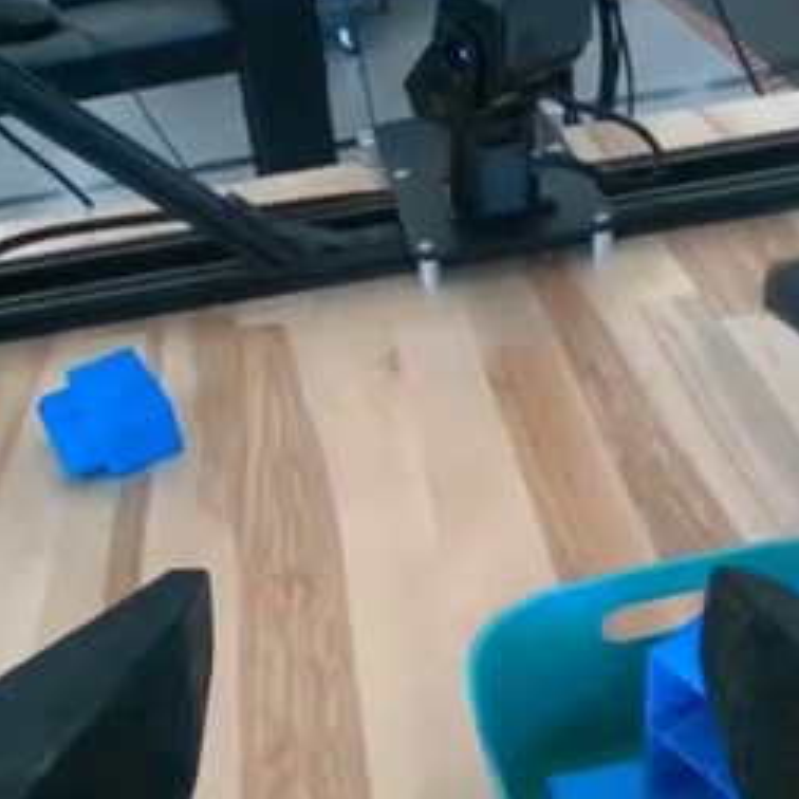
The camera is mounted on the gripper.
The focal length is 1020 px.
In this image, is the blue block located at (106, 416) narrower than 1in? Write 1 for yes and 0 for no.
0
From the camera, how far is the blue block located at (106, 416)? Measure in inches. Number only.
20.1
